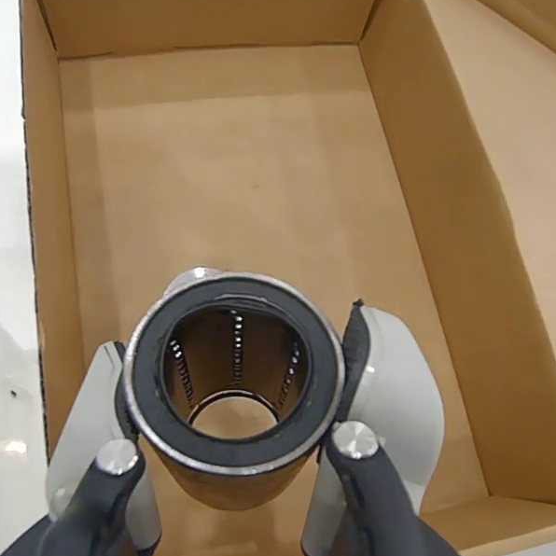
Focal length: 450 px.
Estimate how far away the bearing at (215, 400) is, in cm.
10.5
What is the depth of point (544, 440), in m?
0.195
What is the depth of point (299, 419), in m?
0.100
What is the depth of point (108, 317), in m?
0.235
